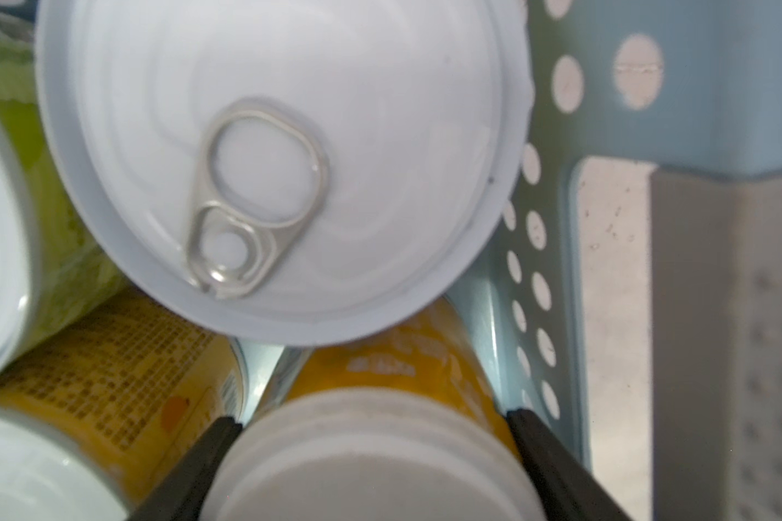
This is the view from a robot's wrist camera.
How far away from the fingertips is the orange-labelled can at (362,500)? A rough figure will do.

4 cm

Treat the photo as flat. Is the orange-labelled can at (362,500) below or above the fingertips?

below

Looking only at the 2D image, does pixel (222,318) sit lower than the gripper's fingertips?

no

